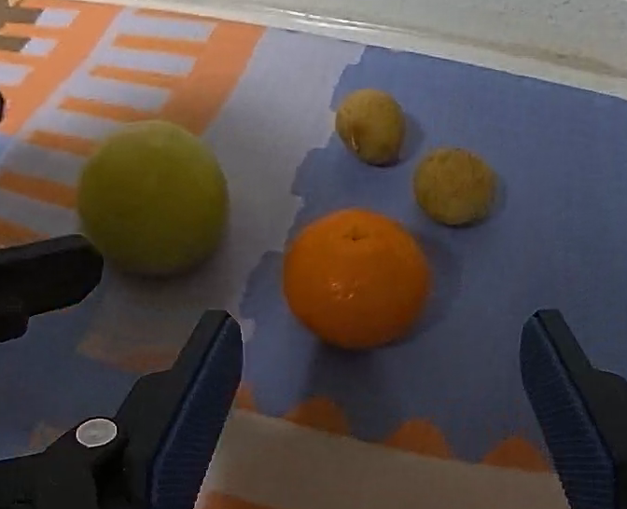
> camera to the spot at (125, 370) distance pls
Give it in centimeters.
16 centimeters.
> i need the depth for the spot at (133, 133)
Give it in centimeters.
17 centimeters.
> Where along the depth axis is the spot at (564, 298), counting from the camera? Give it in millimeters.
174 millimeters.
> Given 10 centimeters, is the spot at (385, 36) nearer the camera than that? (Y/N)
N.
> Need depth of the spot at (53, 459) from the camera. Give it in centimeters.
8 centimeters.
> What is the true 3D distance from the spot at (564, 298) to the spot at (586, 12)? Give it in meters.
0.15 meters.
